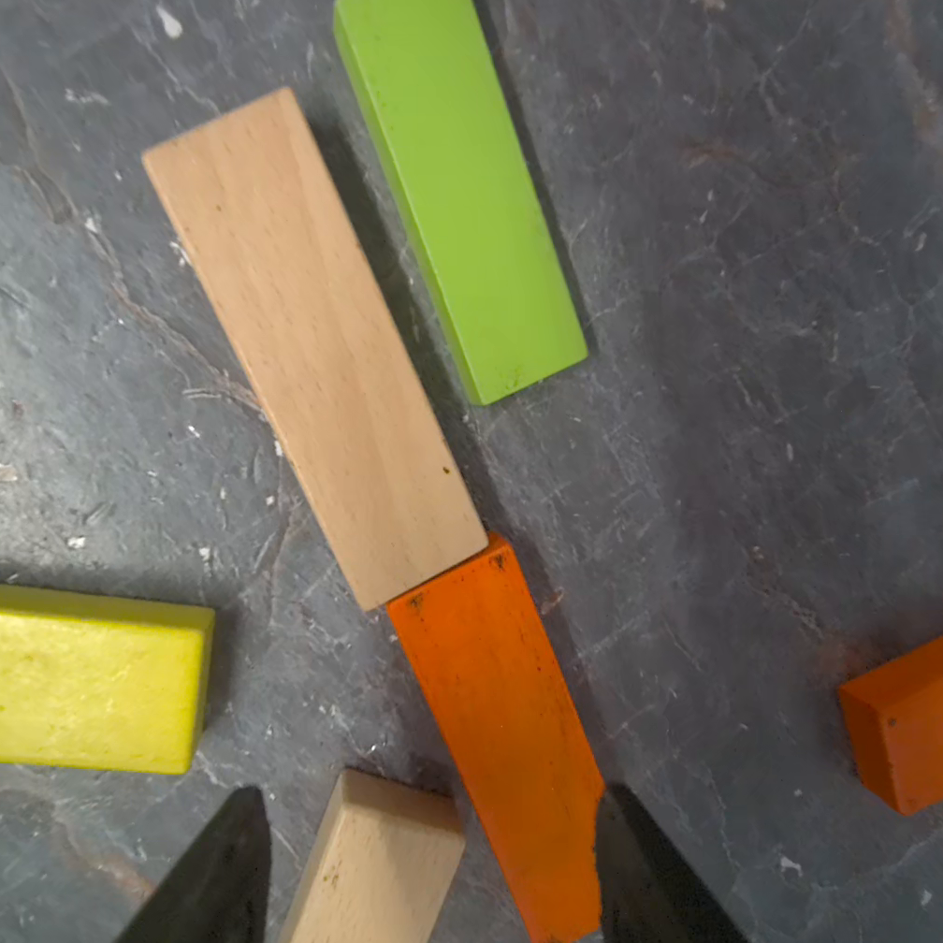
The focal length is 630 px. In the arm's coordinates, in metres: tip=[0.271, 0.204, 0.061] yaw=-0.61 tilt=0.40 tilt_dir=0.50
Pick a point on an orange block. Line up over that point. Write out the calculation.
Orange block: at (470, 624)
Where the gripper would land: (393, 679)
Error right in the picture ≈ 0.015 m
Error up in the picture ≈ 0.018 m
Picture right, in the arm's axes = (cos(yaw), sin(yaw)) = (cos(-0.61), sin(-0.61)) = (0.820, -0.573)
Picture up, in the arm's axes = (-sin(yaw), cos(yaw)) = (0.573, 0.820)
Move = error right · picture right + error up · picture up = 0.015 · (0.820, -0.573) + 0.018 · (0.573, 0.820) = (0.023, 0.006) m
New position = tip + move = (0.271, 0.204) + (0.023, 0.006) = (0.294, 0.210) m
Length of the move = √(0.023² + 0.006²) = 0.024 m
Lined up before moving (within 0.02 m)? 0.024 ≥ 0.02, so no
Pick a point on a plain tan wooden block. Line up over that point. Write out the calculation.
Plain tan wooden block: at (245, 187)
Where the gripper would land: (393, 679)
Error right in the picture ≈ -0.030 m
Error up in the picture ≈ 0.099 m
Picture right, in the arm's axes = (cos(yaw), sin(yaw)) = (cos(-0.61), sin(-0.61)) = (0.820, -0.573)
Picture up, in the arm's axes = (-sin(yaw), cos(yaw)) = (0.573, 0.820)
Move = error right · picture right + error up · picture up = -0.030 · (0.820, -0.573) + 0.099 · (0.573, 0.820) = (0.032, 0.098) m
New position = tip + move = (0.271, 0.204) + (0.032, 0.098) = (0.303, 0.302) m
Length of the move = √(0.032² + 0.098²) = 0.103 m
Lined up before moving (within 0.02 m)? 0.103 ≥ 0.02, so no
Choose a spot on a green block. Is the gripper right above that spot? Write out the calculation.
Green block: at (407, 23)
Where the gripper would land: (393, 679)
Error right in the picture ≈ 0.001 m
Error up in the picture ≈ 0.128 m
Picture right, in the arm's axes = (cos(yaw), sin(yaw)) = (cos(-0.61), sin(-0.61)) = (0.820, -0.573)
Picture up, in the arm's axes = (-sin(yaw), cos(yaw)) = (0.573, 0.820)
Move = error right · picture right + error up · picture up = 0.001 · (0.820, -0.573) + 0.128 · (0.573, 0.820) = (0.074, 0.104) m
New position = tip + move = (0.271, 0.204) + (0.074, 0.104) = (0.345, 0.308) m
Length of the move = √(0.074² + 0.104²) = 0.128 m
Lined up (within 0.02 m)? 0.128 ≥ 0.02, so no
